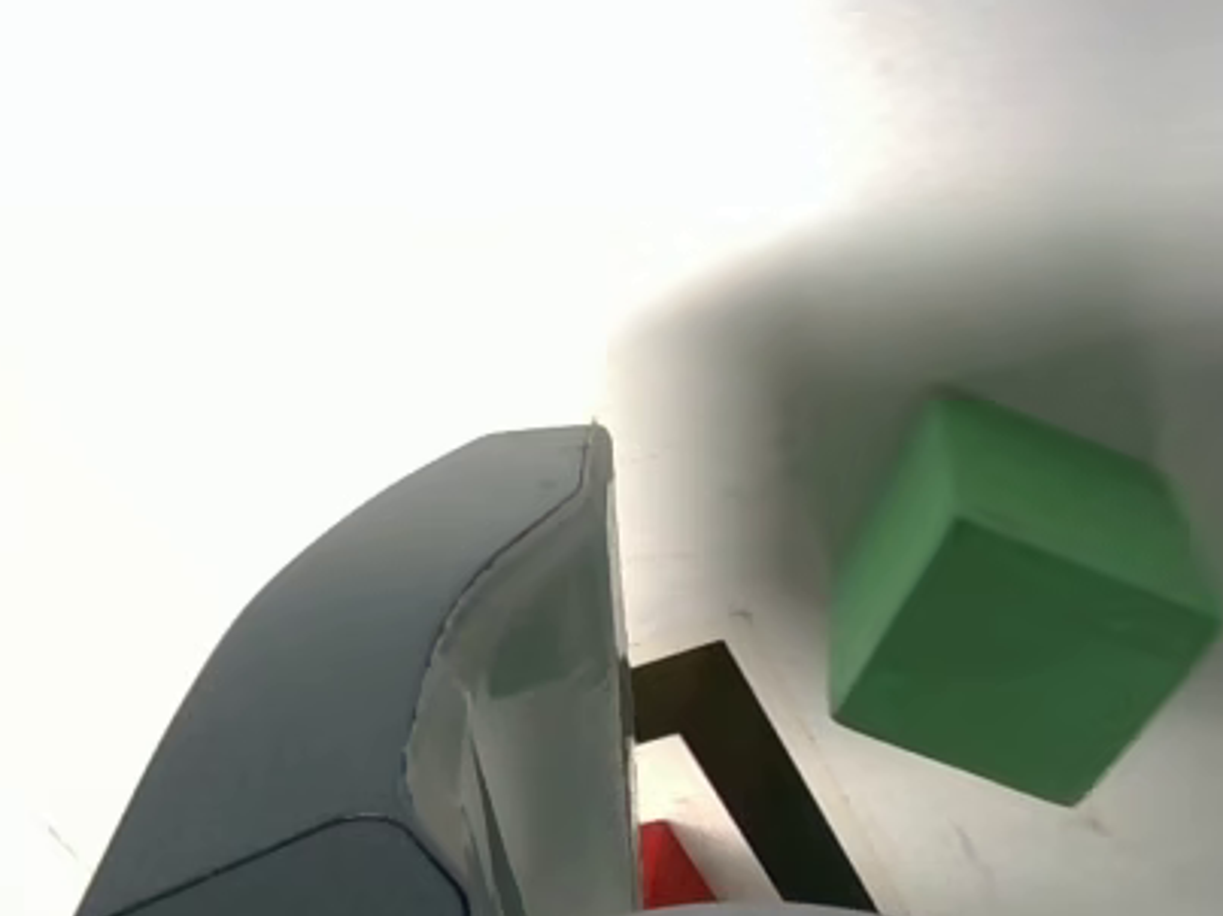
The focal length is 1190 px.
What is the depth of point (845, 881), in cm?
25.1
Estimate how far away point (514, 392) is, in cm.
19.8
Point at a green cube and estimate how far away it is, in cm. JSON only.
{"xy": [1027, 599], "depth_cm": 15.8}
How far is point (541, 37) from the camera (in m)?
0.166
